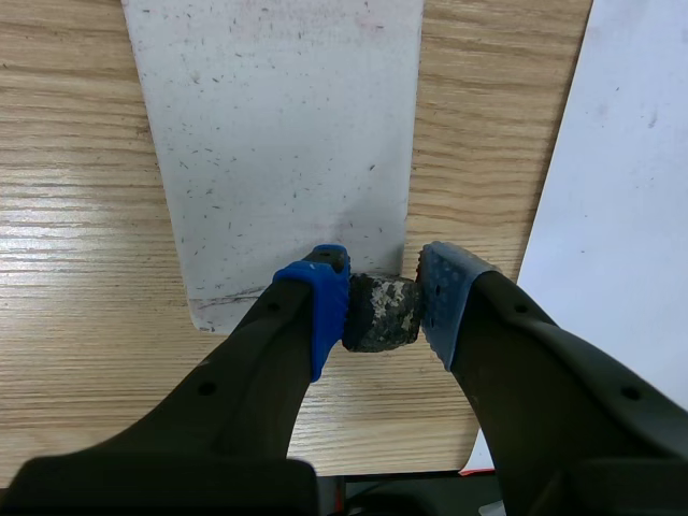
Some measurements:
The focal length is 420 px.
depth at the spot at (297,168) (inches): 4
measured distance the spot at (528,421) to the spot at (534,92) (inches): 3
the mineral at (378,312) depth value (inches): 5
